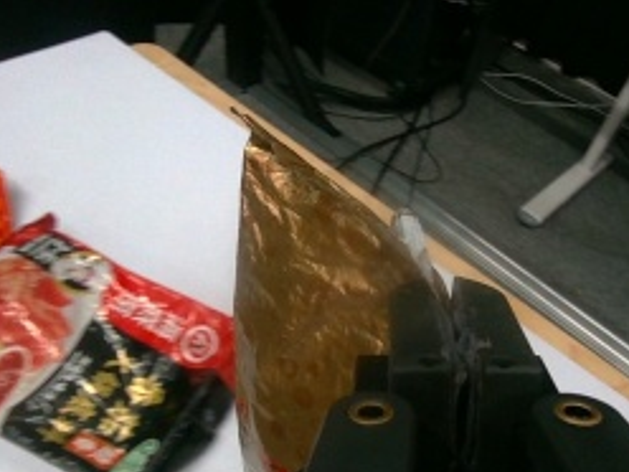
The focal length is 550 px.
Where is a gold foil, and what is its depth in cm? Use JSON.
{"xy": [325, 308], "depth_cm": 11.3}
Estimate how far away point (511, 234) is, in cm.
154.3
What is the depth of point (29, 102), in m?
0.550
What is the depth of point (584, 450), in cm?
6.5
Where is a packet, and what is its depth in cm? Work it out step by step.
Location: (79, 359)
Edges: (16, 442), (120, 267)
Size in the image = sqrt((120 - 16)^2 + (442 - 267)^2) = 204 px
Actual size ≈ 13.9 cm
Distance from the camera = focal length * actual size / size in the image = 550 * 13.9 / 204 = 37.5 cm
